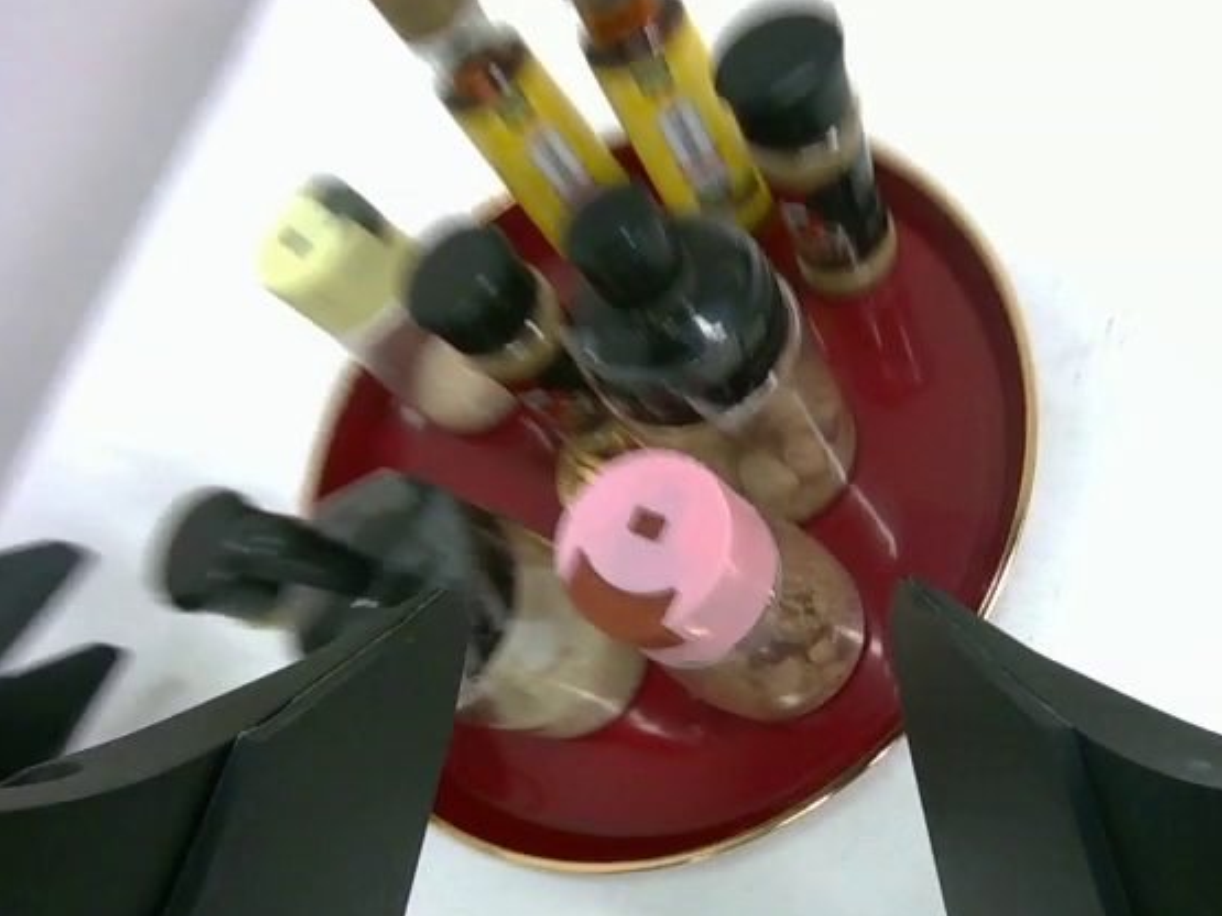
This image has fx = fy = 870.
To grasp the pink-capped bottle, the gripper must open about 4.5 centimetres.
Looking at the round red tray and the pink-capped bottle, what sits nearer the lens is the pink-capped bottle.
